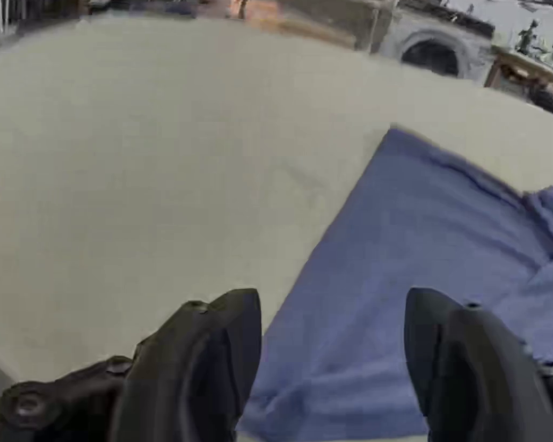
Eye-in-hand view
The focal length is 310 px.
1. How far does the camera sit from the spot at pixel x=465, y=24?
1130 millimeters
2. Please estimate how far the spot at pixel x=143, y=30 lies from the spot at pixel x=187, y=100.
473 millimeters
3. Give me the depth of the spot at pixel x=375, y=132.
463 millimeters
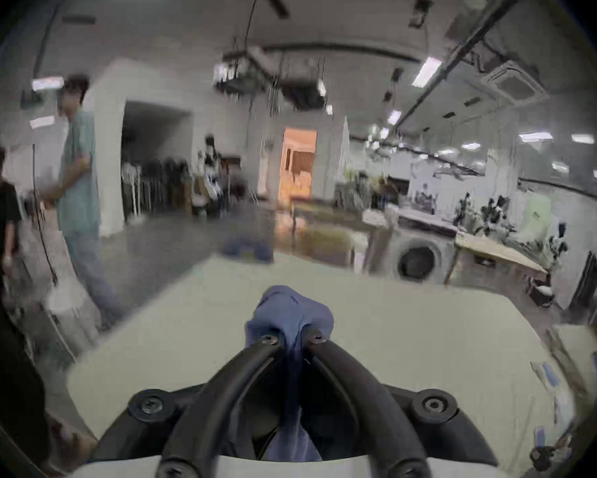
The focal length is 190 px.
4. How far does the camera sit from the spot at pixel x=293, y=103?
5005 millimeters
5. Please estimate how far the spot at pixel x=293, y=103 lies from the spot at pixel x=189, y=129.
3171 millimeters
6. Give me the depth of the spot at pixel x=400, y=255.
1480 millimeters
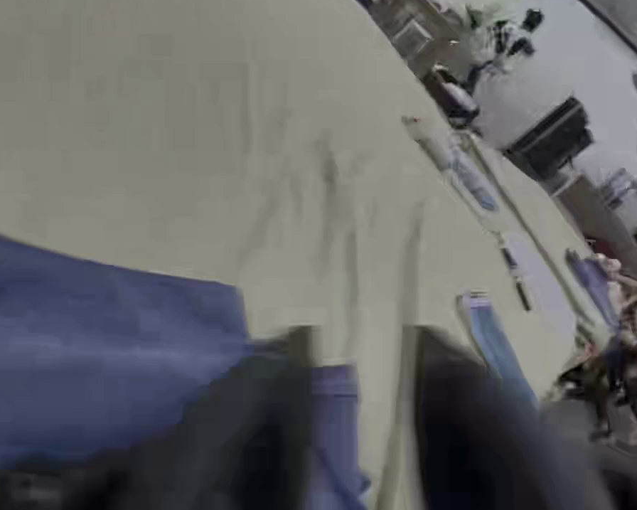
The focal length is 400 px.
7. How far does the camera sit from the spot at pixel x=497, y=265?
585 millimeters
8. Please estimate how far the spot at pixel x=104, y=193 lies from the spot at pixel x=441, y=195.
495 millimeters
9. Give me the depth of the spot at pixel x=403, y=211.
474 millimeters
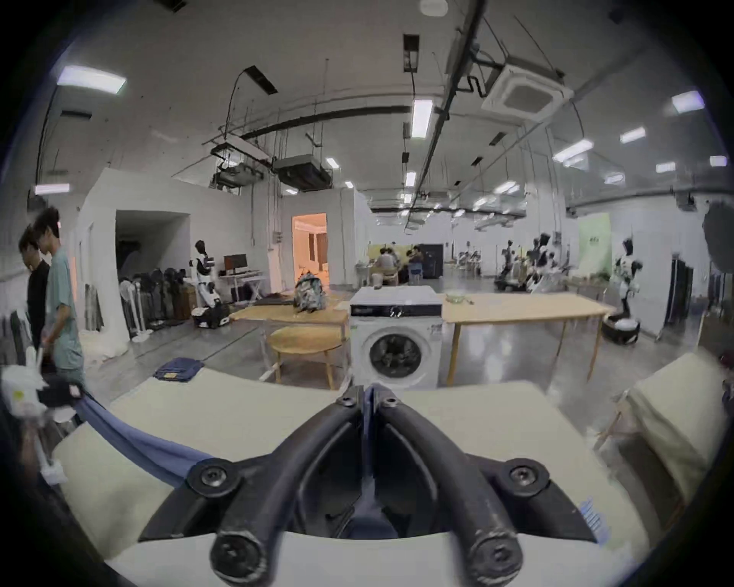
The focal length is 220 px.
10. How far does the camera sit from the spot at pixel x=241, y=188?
5443 millimeters
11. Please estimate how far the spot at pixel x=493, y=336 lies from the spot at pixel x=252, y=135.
5680 millimeters
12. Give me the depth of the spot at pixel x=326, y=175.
5608 millimeters
